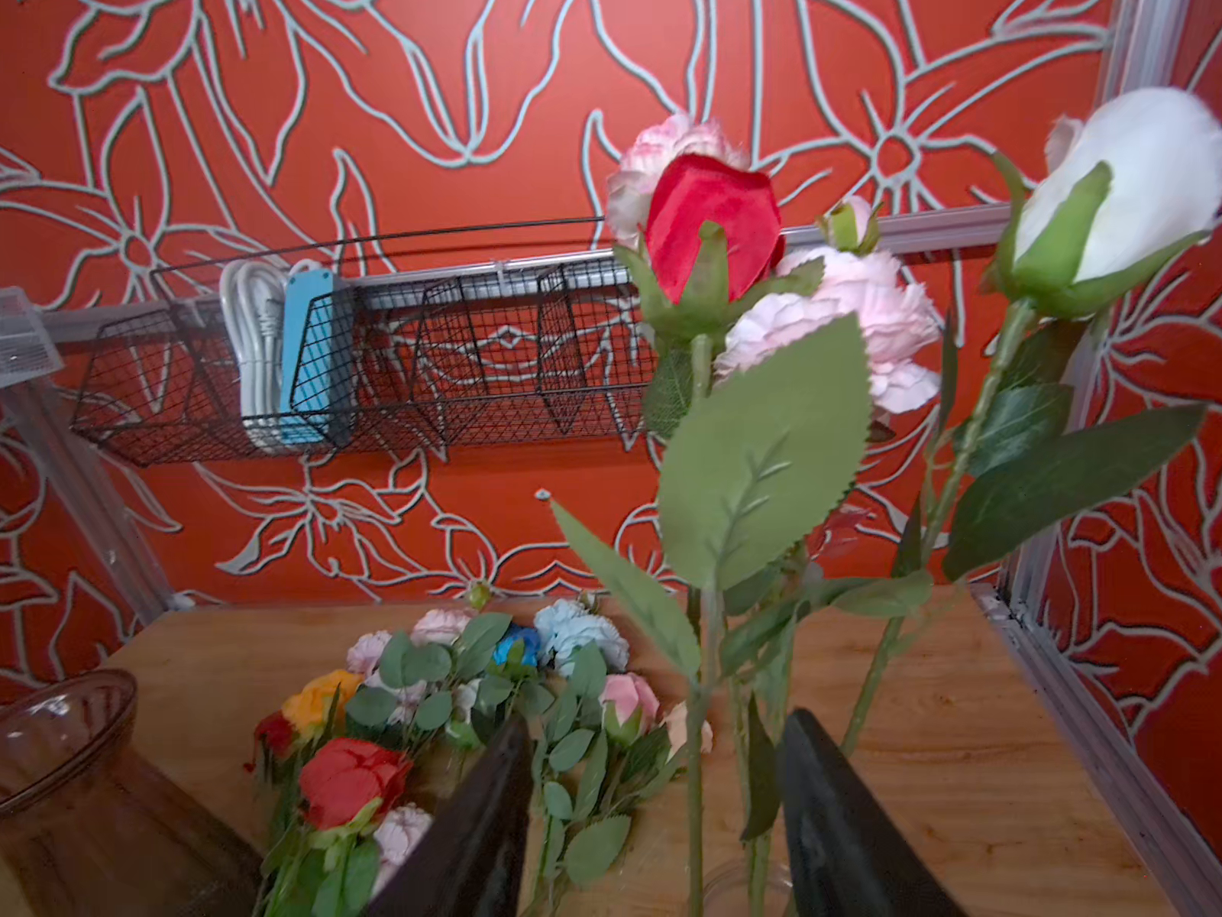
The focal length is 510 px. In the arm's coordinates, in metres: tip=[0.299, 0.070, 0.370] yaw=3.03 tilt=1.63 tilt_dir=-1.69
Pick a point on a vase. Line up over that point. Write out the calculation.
Vase: pixel (108, 842)
Going straight down, the gripper lands: below the image
Gap right in the image ≈ -0.361 m
Gap up in the image ≈ 0.133 m
Image right, in the arm's axes = (cos(yaw), sin(yaw)) = (cos(3.03), sin(3.03)) = (-0.994, 0.111)
Image up, in the arm's axes = (-sin(yaw), cos(yaw)) = (-0.111, -0.994)
Move = gap right × image right + gap up × image up = -0.361 × (-0.994, 0.111) + 0.133 × (-0.111, -0.994) = (0.344, -0.172) m
Goal = tip + move = (0.299, 0.070) + (0.344, -0.172) = (0.643, -0.102) m
Length of the move = √(0.344² + (-0.172)²) = 0.385 m
Lined up to begin with (within 0.02 m)? 0.385 ≥ 0.02, so no
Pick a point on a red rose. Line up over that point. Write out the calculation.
Red rose: pixel (353, 772)
Going straight down, the gripper lands: below the image
Gap right in the image ≈ -0.265 m
Gap up in the image ≈ 0.201 m
Image right, in the arm's axes = (cos(yaw), sin(yaw)) = (cos(3.03), sin(3.03)) = (-0.994, 0.111)
Image up, in the arm's axes = (-sin(yaw), cos(yaw)) = (-0.111, -0.994)
Move = gap right × image right + gap up × image up = -0.265 × (-0.994, 0.111) + 0.201 × (-0.111, -0.994) = (0.241, -0.229) m
Goal = tip + move = (0.299, 0.070) + (0.241, -0.229) = (0.540, -0.159) m
Length of the move = √(0.241² + (-0.229)²) = 0.332 m
Lined up to begin with (within 0.02 m)? 0.332 ≥ 0.02, so no
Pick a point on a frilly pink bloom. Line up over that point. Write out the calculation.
Frilly pink bloom: pixel (628, 695)
Going straight down, the gripper lands: below the image
Gap right in the image ≈ -0.067 m
Gap up in the image ≈ 0.282 m
Image right, in the arm's axes = (cos(yaw), sin(yaw)) = (cos(3.03), sin(3.03)) = (-0.994, 0.111)
Image up, in the arm's axes = (-sin(yaw), cos(yaw)) = (-0.111, -0.994)
Move = gap right × image right + gap up × image up = -0.067 × (-0.994, 0.111) + 0.282 × (-0.111, -0.994) = (0.035, -0.288) m
Goal = tip + move = (0.299, 0.070) + (0.035, -0.288) = (0.334, -0.218) m
Length of the move = √(0.035² + (-0.288)²) = 0.290 m
Lined up to begin with (within 0.02 m)? 0.290 ≥ 0.02, so no
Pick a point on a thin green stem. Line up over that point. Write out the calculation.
Thin green stem: pixel (1020, 319)
Going straight down, the gripper lands: below the image
Gap right in the image ≈ 0.131 m
Gap up in the image ≈ 0.107 m
Image right, in the arm's axes = (cos(yaw), sin(yaw)) = (cos(3.03), sin(3.03)) = (-0.994, 0.111)
Image up, in the arm's axes = (-sin(yaw), cos(yaw)) = (-0.111, -0.994)
Move = gap right × image right + gap up × image up = 0.131 × (-0.994, 0.111) + 0.107 × (-0.111, -0.994) = (-0.142, -0.092) m
Goal = tip + move = (0.299, 0.070) + (-0.142, -0.092) = (0.157, -0.022) m
Length of the move = √((-0.142)² + (-0.092)²) = 0.169 m
Lined up to begin with (within 0.02 m)? 0.169 ≥ 0.02, so no
